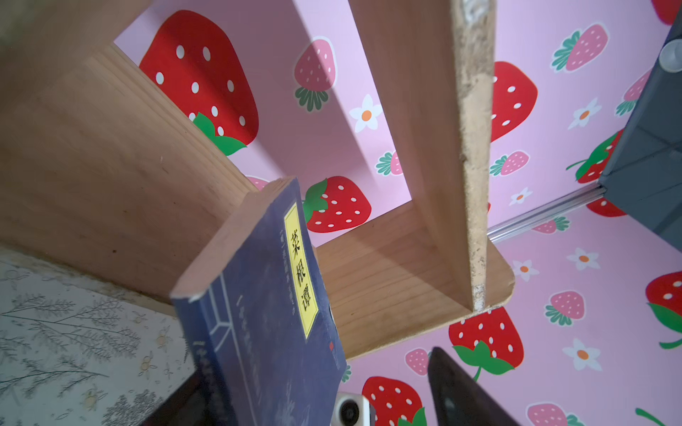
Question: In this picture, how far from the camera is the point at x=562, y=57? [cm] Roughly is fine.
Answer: It's roughly 42cm from the lens.

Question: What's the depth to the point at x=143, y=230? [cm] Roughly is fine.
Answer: That's 17cm.

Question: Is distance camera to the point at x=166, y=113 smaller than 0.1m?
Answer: No

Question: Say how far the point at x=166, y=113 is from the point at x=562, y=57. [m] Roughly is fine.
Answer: roughly 0.63m

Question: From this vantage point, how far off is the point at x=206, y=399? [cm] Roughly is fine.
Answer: The depth is 7cm.

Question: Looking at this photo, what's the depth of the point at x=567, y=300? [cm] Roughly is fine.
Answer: The depth is 60cm.

